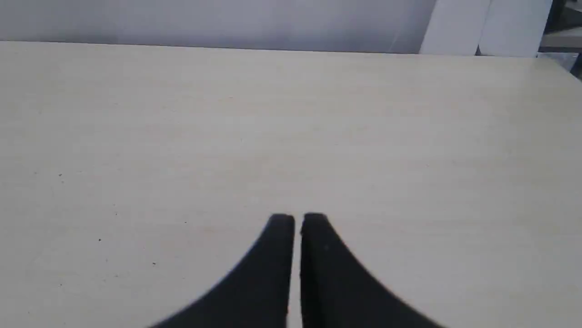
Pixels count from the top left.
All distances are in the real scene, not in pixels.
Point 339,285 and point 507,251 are 32.8 centimetres apart.
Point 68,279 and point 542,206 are 42.1 centimetres apart.
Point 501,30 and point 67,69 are 69.8 centimetres apart.
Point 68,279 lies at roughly 29.7 centimetres from the camera.
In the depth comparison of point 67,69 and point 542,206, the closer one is point 542,206.
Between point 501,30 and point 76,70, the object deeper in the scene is point 501,30.
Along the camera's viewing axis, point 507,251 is 34.8 centimetres out.
